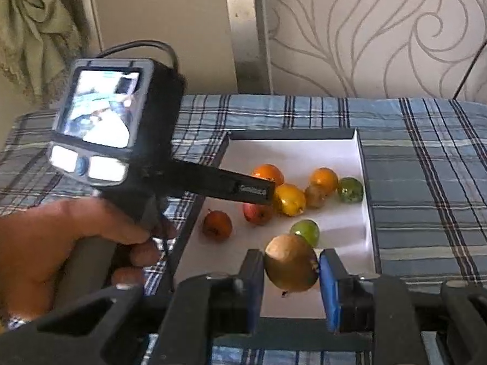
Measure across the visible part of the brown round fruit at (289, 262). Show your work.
Actual span ~ 2.0 cm
Endpoints: (287, 233), (292, 292)
Apparent span = sqrt((292 - 287)**2 + (292 - 233)**2) = 59 px
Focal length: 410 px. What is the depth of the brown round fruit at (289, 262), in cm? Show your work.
Depth = focal length * actual span / apparent span = 410 * 2.0 / 59 = 13.9 cm
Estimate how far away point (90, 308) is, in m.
0.074
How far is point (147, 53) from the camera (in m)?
0.762
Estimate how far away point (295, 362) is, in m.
0.280
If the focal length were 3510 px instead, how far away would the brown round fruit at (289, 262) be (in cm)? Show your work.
Depth = focal length * actual span / apparent span = 3510 * 2.0 / 59 = 119.0 cm
